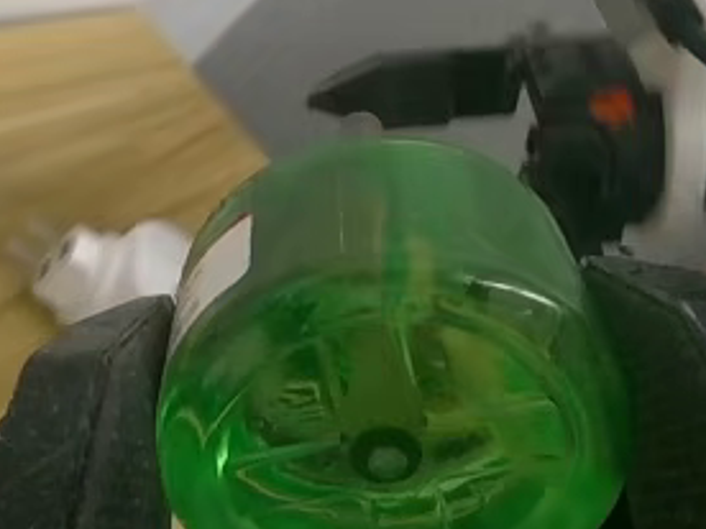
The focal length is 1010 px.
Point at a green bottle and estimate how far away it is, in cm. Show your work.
Pixel: (387, 379)
Endpoints: (162, 376), (620, 376)
Size in the image = 620 - 162 = 458 px
Physical size ≈ 4.2 cm
Distance from the camera = focal length * physical size / size in the image = 1010 * 4.2 / 458 = 9.3 cm
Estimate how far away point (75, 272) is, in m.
0.354
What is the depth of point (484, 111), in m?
0.320
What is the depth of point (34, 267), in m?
0.385
